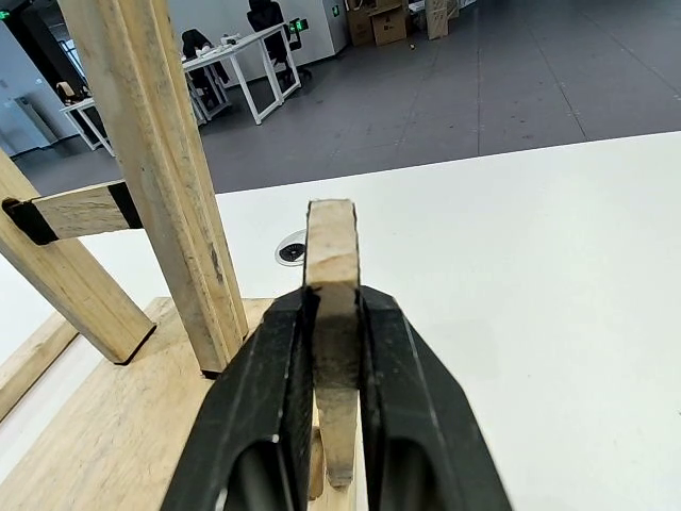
> Distance from camera to pixel [608, 317] minus distance to pixel [674, 414]: what is it?
4.2cm farther.
> Which is the more faraway one, pixel [119, 435] or pixel [32, 381]?
That's pixel [32, 381].
> Depth reading at pixel [620, 311]?
Looks like 19.1cm.
> distance from camera to pixel [186, 376]?
Estimated at 21.4cm.
> I want to know how far pixel [149, 480] is from the camera.
Roughly 16.9cm.
